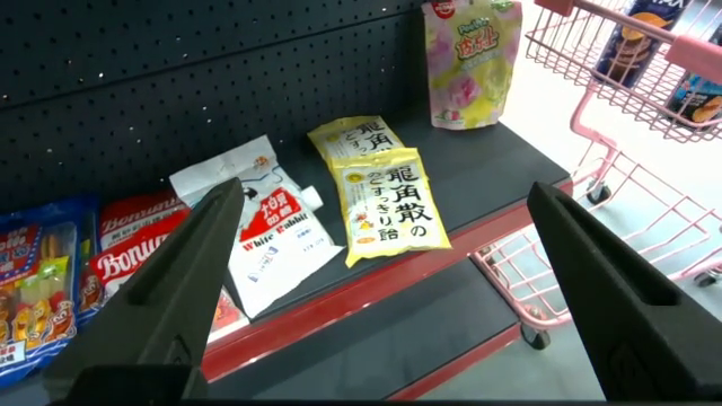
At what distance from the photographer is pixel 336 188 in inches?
21.63

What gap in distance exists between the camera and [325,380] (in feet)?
2.473

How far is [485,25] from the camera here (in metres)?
0.580

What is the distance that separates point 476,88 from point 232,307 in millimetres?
499

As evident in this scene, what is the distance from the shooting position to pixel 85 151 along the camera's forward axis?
0.492 metres

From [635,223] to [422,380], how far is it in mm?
970

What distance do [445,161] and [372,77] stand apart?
193mm

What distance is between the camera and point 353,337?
2.645 ft

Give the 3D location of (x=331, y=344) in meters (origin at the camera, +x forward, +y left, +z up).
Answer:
(0.797, 0.064, -0.287)

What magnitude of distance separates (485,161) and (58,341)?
23.51 inches

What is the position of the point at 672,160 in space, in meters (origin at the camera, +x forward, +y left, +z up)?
(1.442, -1.228, 0.201)

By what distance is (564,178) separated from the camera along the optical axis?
0.567 metres

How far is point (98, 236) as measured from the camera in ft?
1.639

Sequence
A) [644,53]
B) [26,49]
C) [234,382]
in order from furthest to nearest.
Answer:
[234,382], [644,53], [26,49]

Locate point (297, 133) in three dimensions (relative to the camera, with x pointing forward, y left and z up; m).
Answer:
(0.635, 0.109, 0.134)

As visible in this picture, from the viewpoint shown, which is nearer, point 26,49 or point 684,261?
point 26,49

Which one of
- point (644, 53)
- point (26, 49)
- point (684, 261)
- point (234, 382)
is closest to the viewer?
point (26, 49)

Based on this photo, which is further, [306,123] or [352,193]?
[306,123]

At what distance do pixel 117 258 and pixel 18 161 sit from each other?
195 mm

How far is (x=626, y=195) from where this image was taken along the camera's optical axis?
1318 mm

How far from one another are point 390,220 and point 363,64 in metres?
0.286

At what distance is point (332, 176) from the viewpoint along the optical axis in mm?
567

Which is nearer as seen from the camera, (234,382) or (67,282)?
(67,282)
